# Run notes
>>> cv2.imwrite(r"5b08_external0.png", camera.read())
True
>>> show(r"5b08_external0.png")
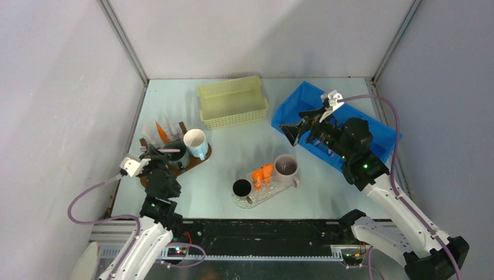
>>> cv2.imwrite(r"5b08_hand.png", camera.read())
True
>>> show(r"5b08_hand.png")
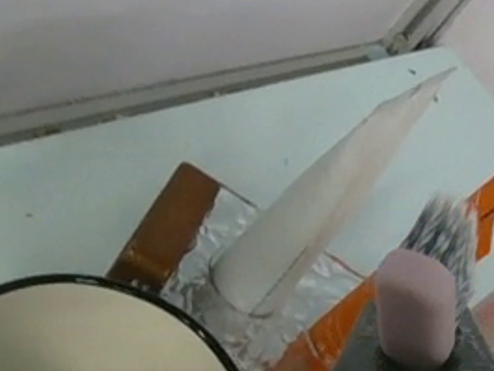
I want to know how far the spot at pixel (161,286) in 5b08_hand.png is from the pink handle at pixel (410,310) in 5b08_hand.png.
Roughly 21.0 centimetres.
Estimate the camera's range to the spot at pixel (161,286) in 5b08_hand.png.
Roughly 30.3 centimetres.
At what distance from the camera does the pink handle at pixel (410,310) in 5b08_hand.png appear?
Roughly 10.1 centimetres.
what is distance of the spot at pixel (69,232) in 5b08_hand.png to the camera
Roughly 39.1 centimetres.
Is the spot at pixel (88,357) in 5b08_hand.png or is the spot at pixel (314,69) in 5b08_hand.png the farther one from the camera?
The spot at pixel (314,69) in 5b08_hand.png.
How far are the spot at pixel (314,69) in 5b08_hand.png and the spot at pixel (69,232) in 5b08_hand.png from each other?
Roughly 28.6 centimetres.
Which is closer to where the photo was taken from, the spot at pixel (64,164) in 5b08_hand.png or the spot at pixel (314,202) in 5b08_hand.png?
The spot at pixel (314,202) in 5b08_hand.png.
